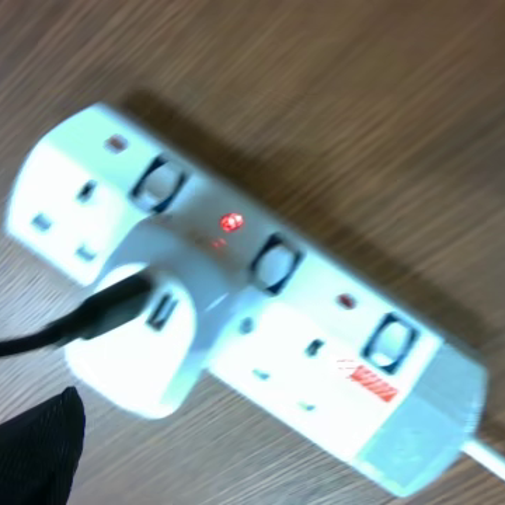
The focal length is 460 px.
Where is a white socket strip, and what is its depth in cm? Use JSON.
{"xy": [268, 316], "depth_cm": 17.7}
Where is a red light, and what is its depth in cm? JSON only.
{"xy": [230, 222], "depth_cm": 17.6}
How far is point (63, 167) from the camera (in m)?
0.177
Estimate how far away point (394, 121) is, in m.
0.178
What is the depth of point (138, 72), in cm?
18.9
